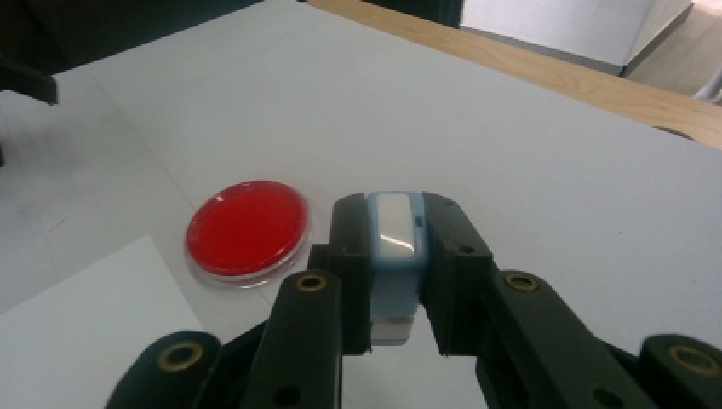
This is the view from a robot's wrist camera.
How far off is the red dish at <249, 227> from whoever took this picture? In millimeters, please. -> 233
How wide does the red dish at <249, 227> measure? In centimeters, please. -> 7.6
